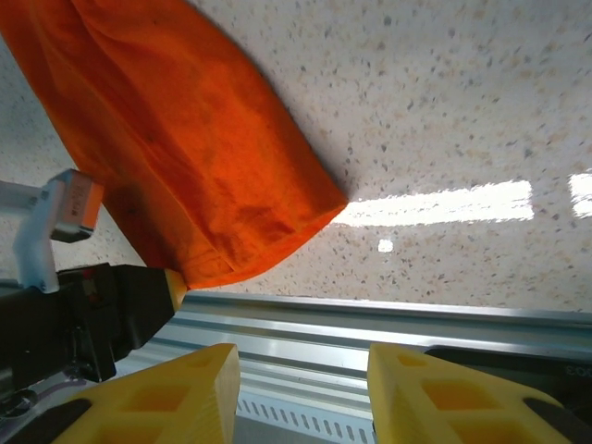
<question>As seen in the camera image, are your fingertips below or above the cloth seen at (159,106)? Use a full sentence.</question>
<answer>In the camera image, the fingertips are below the cloth seen at (159,106).</answer>
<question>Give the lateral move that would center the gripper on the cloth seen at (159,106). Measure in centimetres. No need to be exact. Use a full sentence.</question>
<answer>The sideways correction needed to align the end effector with the cloth seen at (159,106) is 9 cm to the left.</answer>
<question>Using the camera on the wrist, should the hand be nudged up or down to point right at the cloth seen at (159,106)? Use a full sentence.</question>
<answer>To line up on the cloth seen at (159,106), the camera view shows the gripper should go up.</answer>
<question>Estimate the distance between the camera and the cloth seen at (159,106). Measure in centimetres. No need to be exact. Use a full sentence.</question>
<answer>From the lens, the cloth seen at (159,106) is about 23 cm away.</answer>
